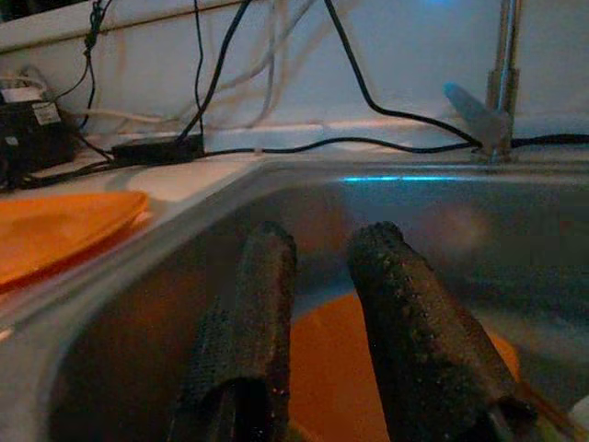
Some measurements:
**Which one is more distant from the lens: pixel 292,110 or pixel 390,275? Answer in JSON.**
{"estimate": "pixel 292,110"}

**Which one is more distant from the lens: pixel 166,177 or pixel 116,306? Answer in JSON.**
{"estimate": "pixel 166,177"}

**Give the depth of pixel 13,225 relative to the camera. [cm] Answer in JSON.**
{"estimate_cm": 36}

